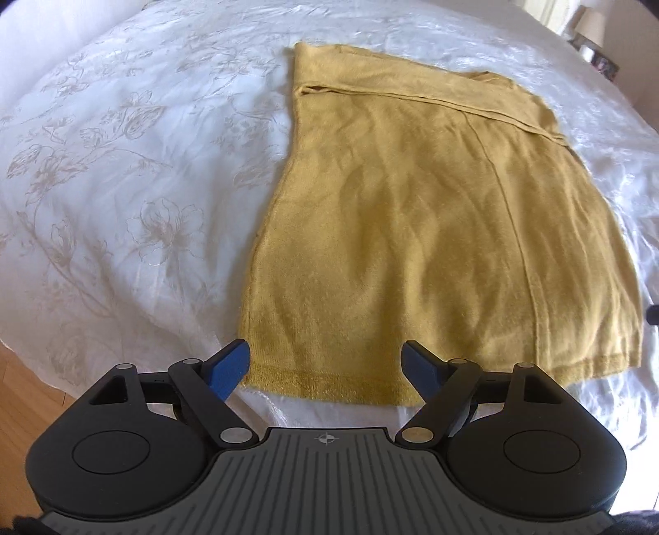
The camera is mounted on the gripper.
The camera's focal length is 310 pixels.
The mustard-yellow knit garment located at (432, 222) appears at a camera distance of 22.2 centimetres.
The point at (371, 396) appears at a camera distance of 17.9 centimetres.
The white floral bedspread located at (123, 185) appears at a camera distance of 22.0 centimetres.
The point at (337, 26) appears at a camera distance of 44.4 centimetres.
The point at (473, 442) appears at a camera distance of 5.5 centimetres.
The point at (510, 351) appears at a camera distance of 18.7 centimetres.
